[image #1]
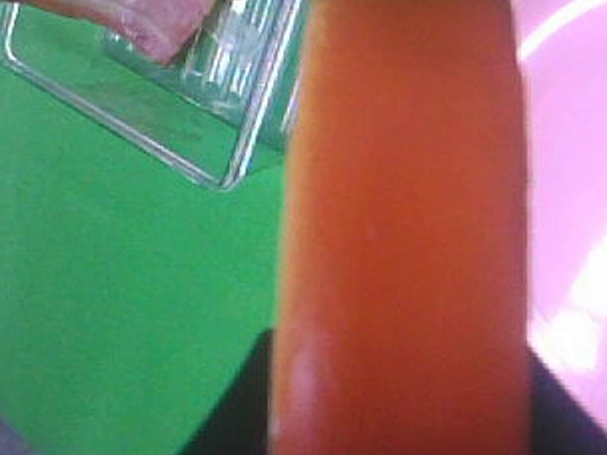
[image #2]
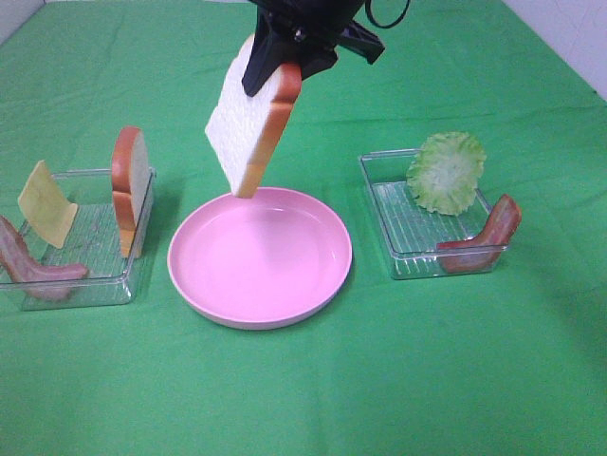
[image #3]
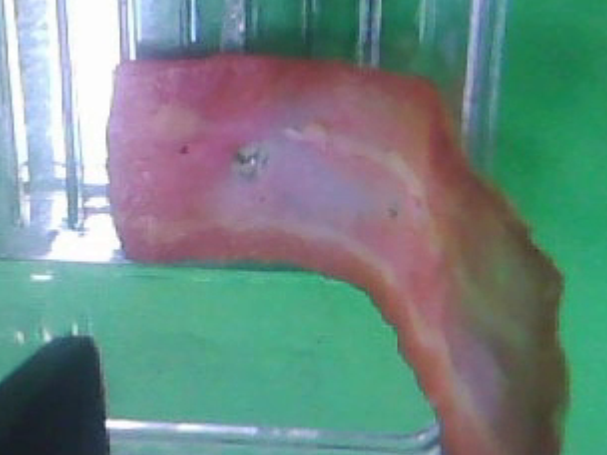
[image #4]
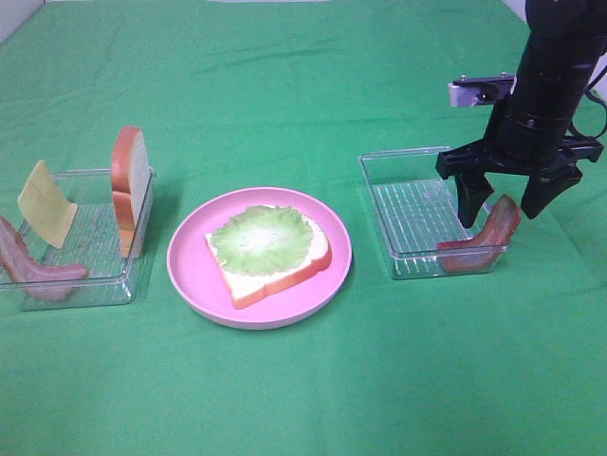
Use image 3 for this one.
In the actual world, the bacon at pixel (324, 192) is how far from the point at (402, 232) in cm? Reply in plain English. Roughly 2.0 cm.
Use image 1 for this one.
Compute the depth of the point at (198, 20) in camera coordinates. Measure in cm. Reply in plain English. Maybe 40.3 cm.
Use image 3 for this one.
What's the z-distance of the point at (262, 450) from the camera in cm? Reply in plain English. About 15.8 cm from the camera.
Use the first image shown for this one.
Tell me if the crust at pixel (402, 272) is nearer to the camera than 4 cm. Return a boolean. false
